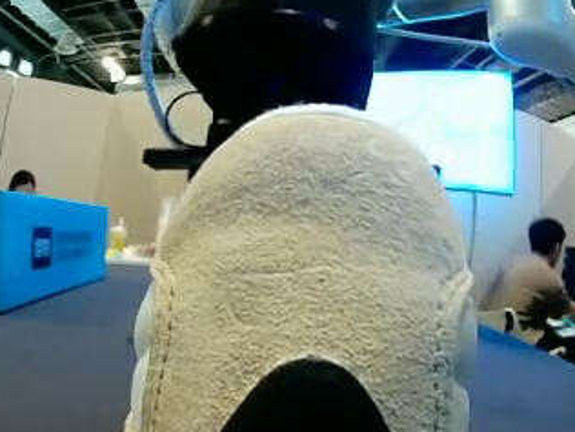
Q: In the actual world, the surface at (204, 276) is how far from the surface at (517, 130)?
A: Approximately 2.66 meters
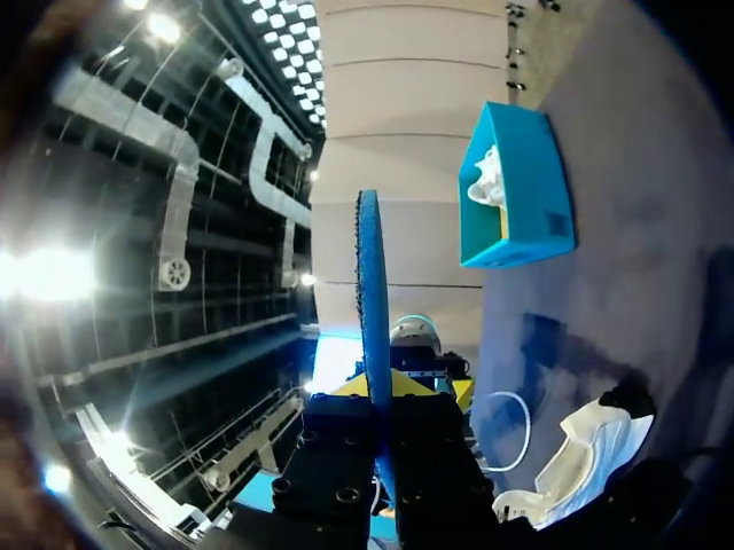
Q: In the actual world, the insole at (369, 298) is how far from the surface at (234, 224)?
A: Approximately 5.18 meters
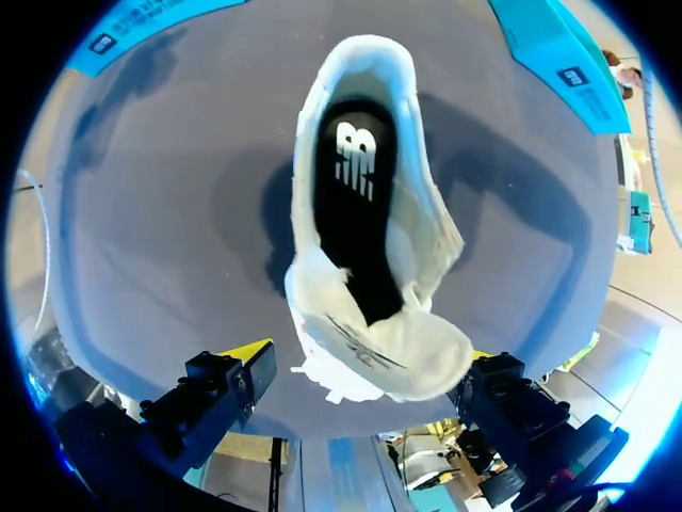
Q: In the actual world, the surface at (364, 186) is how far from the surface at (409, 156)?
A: Approximately 0.05 meters
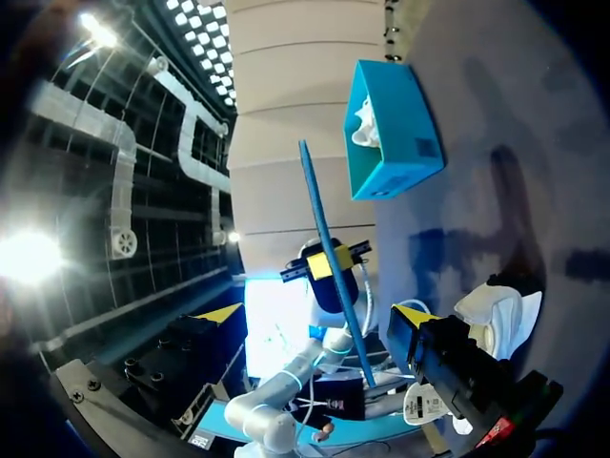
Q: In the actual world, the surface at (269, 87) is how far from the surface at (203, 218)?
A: Approximately 4.43 meters
